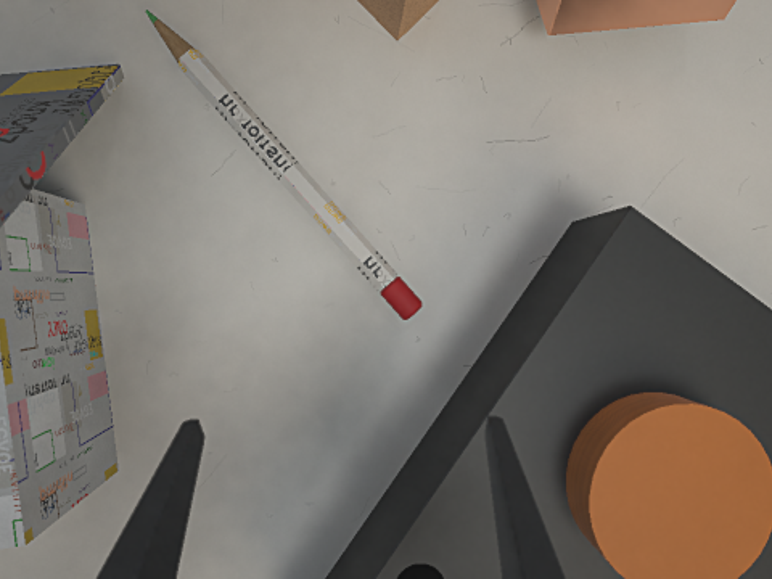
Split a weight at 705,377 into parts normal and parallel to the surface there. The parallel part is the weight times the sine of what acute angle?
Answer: about 0 deg
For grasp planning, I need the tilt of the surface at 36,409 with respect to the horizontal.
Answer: about 90 deg
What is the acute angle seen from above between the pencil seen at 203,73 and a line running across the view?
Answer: about 48 deg
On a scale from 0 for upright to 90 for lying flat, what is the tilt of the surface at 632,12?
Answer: about 25 deg
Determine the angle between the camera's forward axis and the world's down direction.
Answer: about 4 deg
